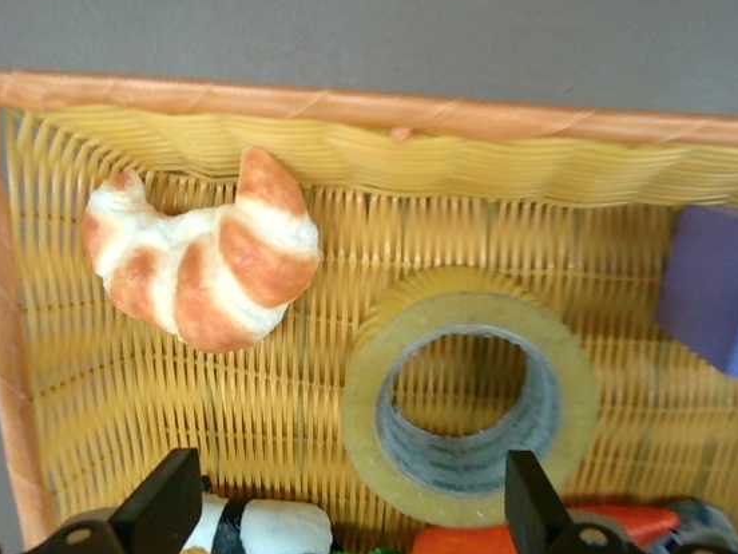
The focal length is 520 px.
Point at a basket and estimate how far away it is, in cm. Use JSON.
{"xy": [563, 201], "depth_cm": 24.2}
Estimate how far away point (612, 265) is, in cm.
25.4
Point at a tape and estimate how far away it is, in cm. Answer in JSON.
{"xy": [439, 479], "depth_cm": 24.1}
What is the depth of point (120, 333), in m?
0.257
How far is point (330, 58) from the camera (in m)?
0.237
